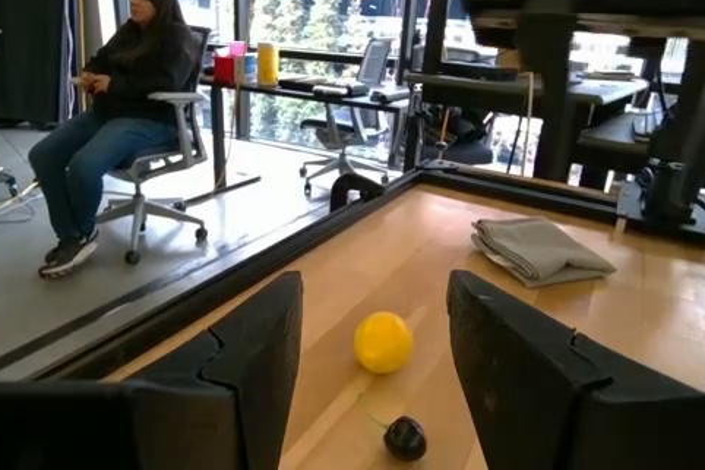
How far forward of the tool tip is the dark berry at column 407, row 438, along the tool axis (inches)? 4.9 in.
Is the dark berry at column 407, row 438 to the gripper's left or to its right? Right.
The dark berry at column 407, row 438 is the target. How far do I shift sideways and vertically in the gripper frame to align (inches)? 1.3 in to the right, 6.7 in down.
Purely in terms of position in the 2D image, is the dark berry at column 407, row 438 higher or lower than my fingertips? Lower.
